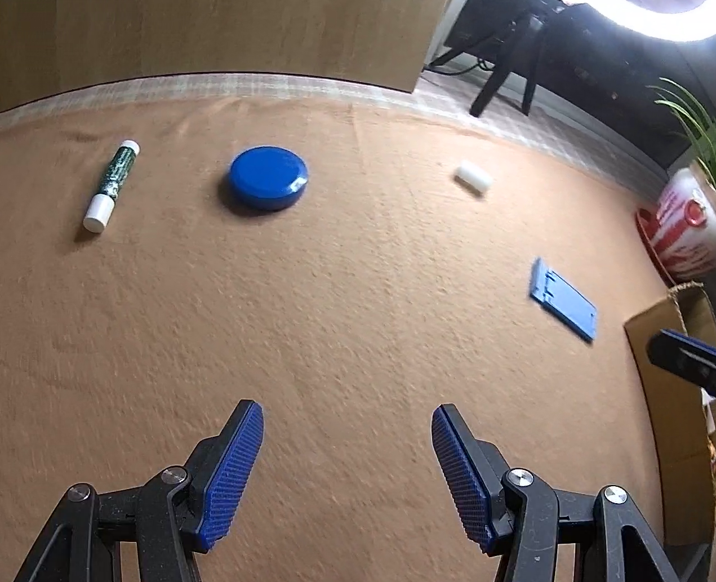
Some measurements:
the flat light-blue stand seen at 564,306 minus the blue round lid seen at 268,178 depth: 39 millimeters
the small white case seen at 472,177 minus the green-and-white tube seen at 110,186 depth: 103 millimeters
point 627,165 minus point 127,496 depth: 472 millimeters
point 234,364 minus point 307,510 depth: 23 millimeters
point 202,342 compared to point 97,86, nearer: Point 202,342
